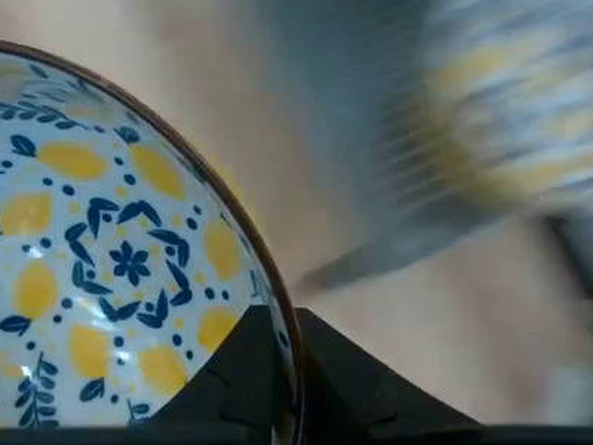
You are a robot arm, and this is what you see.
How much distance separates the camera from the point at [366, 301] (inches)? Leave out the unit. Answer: 14.3
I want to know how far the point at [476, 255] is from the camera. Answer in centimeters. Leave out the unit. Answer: 39.9
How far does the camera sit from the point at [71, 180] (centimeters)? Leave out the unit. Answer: 12.8
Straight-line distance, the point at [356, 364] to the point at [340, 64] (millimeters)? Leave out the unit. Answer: 369
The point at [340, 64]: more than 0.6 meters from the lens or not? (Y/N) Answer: N
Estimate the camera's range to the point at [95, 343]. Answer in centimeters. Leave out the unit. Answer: 14.0
